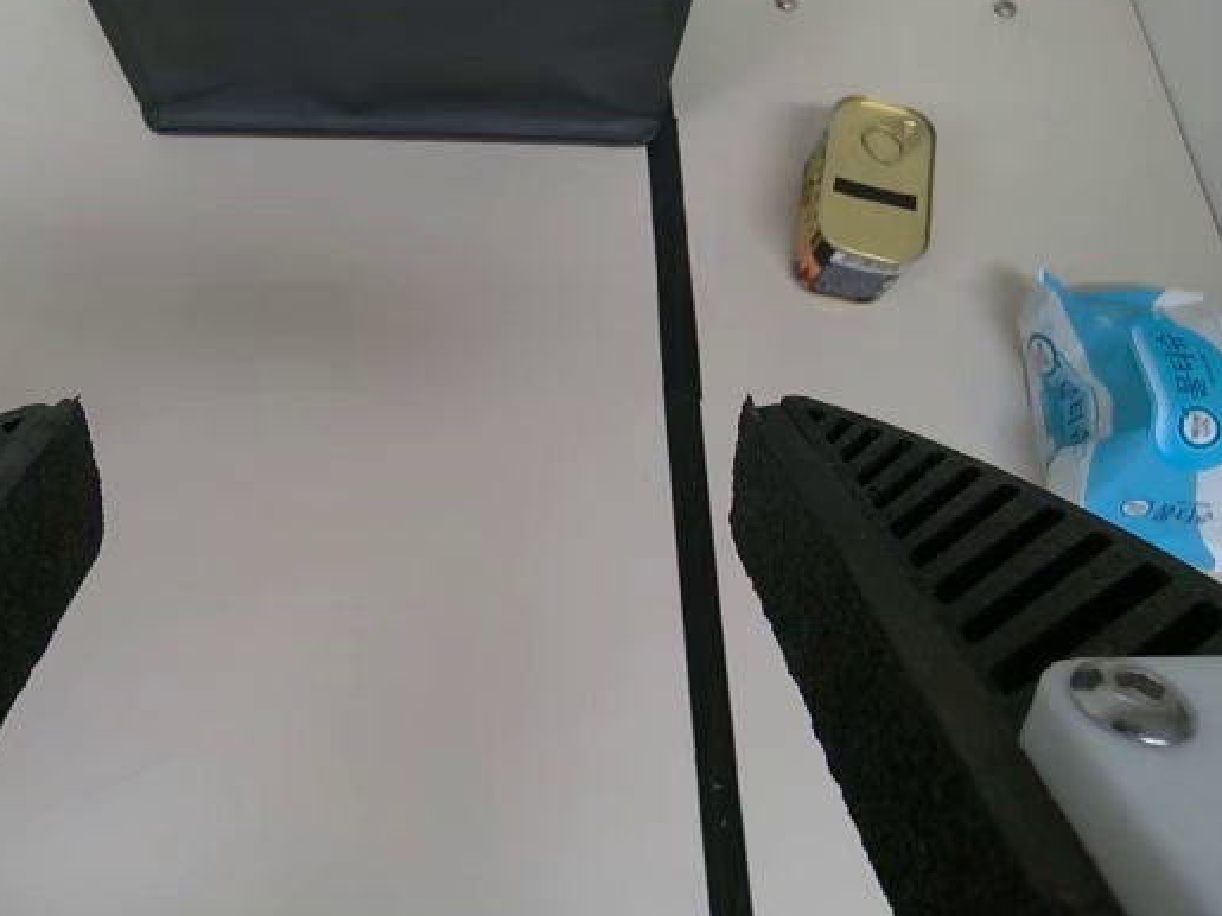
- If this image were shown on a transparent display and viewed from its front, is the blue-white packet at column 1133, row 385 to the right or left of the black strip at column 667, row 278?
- right
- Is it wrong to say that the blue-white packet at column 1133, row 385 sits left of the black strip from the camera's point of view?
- yes
